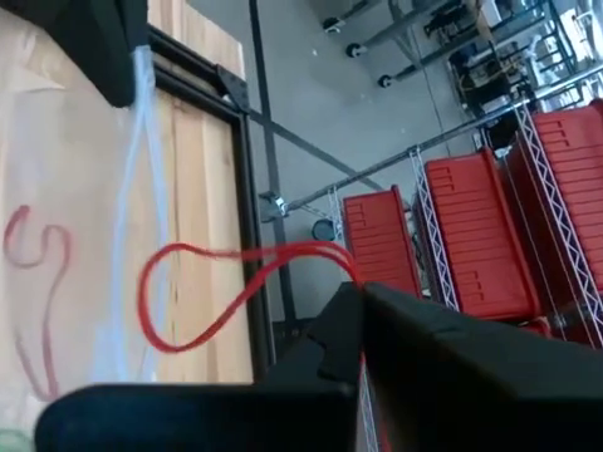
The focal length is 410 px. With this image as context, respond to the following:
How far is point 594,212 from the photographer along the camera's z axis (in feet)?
3.323

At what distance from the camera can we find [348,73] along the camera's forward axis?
317.4 cm

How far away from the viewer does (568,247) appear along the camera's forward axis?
3.262 ft

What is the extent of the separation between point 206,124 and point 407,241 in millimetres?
981

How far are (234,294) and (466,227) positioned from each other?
3.016 feet

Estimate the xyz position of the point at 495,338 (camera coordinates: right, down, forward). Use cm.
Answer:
(3.1, 1.8, 6.3)

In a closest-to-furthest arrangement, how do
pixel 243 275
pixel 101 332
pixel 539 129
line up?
pixel 101 332
pixel 243 275
pixel 539 129

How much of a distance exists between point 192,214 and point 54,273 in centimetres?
17.3

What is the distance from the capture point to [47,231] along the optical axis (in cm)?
36.1

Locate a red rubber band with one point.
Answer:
[204,295]

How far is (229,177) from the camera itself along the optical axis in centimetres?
57.3

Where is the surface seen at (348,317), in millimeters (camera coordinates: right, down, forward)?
(9, 18, 81)

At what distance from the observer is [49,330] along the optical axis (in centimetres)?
33.7

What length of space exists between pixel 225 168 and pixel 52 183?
0.232 metres

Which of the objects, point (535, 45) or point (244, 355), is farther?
point (535, 45)

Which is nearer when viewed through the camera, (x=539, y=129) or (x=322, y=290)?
(x=539, y=129)

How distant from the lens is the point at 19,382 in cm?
31.0

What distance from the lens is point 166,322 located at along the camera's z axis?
16.66 inches
